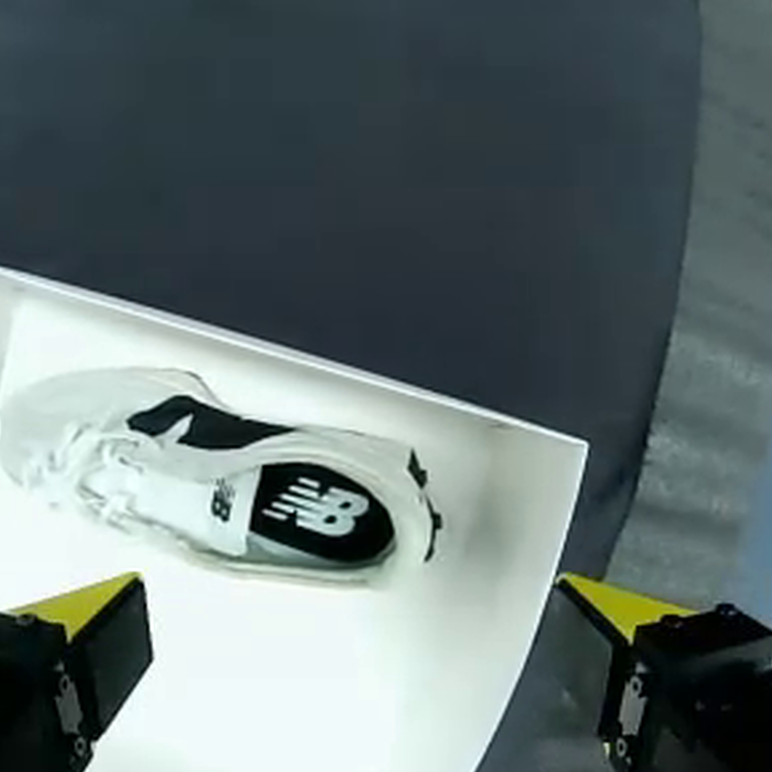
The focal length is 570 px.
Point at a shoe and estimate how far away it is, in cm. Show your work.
Location: (134, 444)
Edge pixels: (191, 550), (236, 416)
Size in pixels = √((236 − 191)² + (550 − 416)²) = 141 px
Real size ≈ 7.8 cm
Distance from the camera = focal length × real size / size in pixels = 570 × 7.8 / 141 = 31.5 cm
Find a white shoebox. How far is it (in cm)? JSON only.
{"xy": [295, 746], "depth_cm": 36.2}
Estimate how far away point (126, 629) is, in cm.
9.4
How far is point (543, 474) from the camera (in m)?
0.275
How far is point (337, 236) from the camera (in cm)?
38.4
